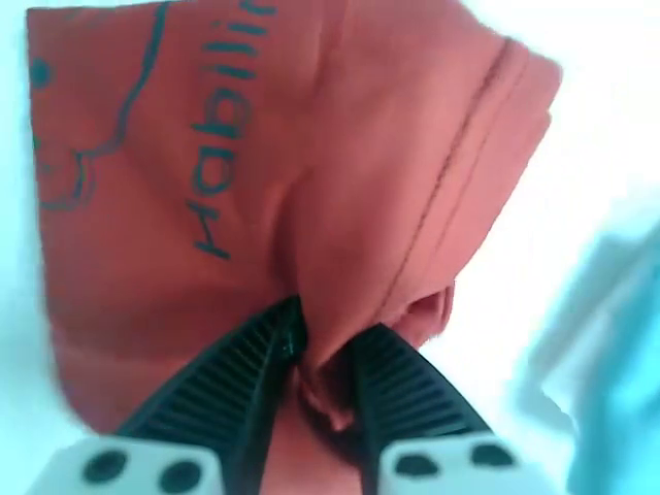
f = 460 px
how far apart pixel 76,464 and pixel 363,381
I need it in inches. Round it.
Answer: Best guess: 2 in.
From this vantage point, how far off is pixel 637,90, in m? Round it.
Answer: Close to 0.19 m.
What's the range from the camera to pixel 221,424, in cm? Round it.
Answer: Its depth is about 9 cm.
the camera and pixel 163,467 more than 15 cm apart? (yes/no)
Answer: No.
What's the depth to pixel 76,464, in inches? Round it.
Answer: Approximately 3 in.
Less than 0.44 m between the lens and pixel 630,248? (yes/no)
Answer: Yes.
